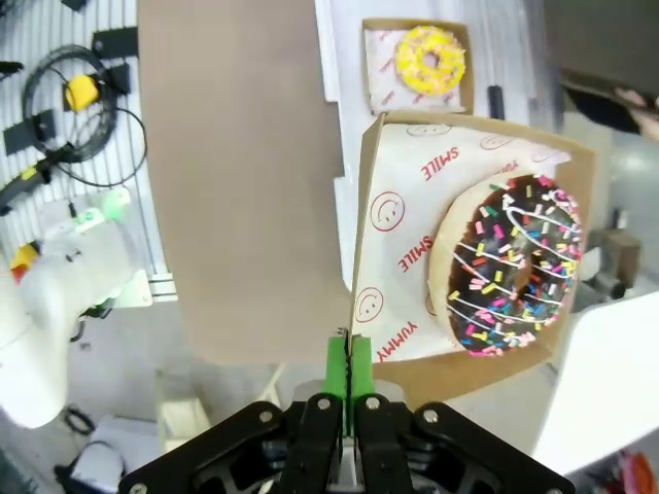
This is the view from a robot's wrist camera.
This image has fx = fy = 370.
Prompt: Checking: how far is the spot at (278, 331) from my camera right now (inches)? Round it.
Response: 23

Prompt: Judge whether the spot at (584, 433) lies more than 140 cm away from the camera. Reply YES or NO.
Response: NO

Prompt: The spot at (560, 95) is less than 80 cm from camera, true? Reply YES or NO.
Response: YES

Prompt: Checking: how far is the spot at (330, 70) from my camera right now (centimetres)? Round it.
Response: 43

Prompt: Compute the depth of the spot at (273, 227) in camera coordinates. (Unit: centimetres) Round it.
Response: 52

